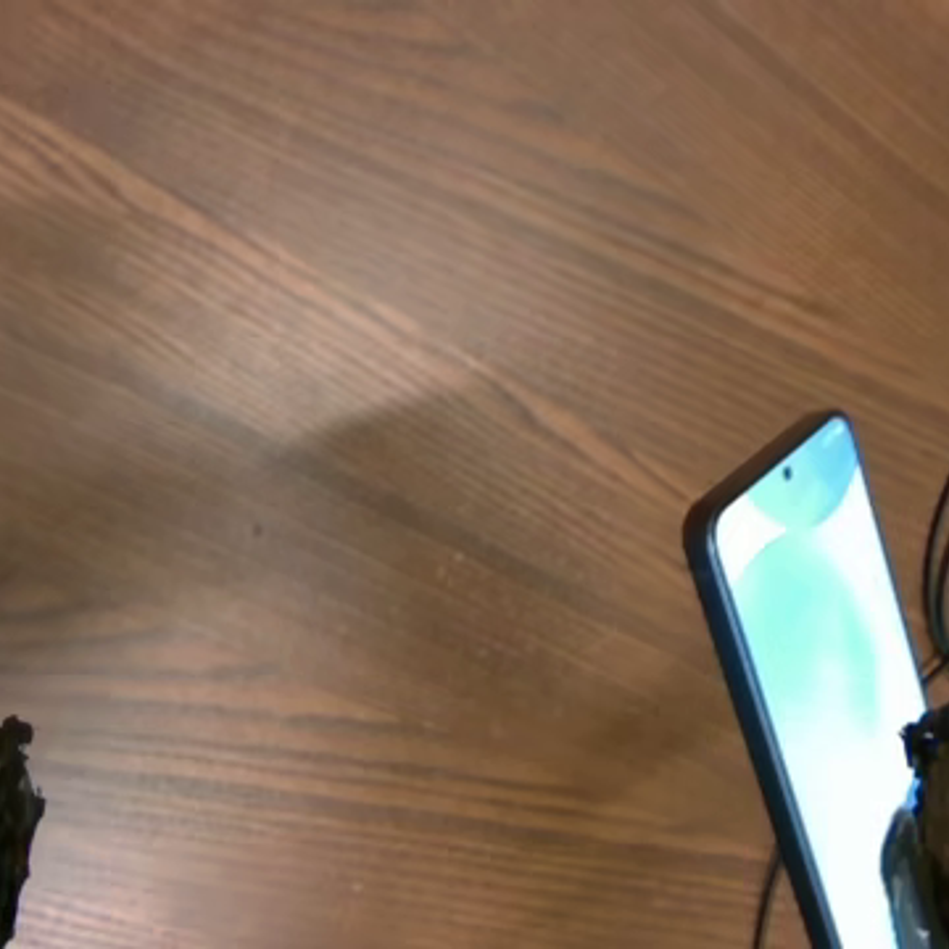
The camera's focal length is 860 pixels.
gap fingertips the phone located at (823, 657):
14 cm
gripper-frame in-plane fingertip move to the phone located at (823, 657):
9 cm to the right, 5 cm down
